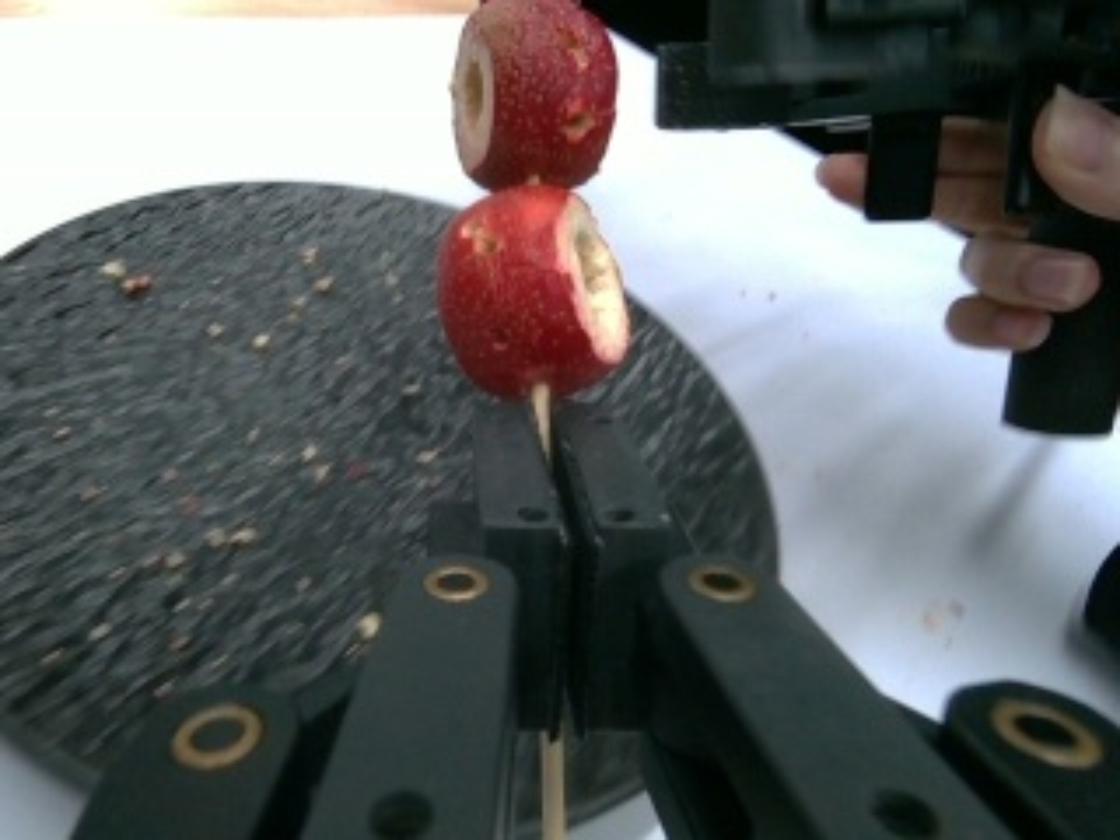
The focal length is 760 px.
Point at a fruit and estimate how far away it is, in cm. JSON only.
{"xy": [537, 57], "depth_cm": 10.0}
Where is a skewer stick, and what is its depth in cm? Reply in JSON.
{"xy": [551, 743], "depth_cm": 8.6}
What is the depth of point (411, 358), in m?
0.224
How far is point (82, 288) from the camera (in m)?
0.199
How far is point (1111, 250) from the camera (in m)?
0.177
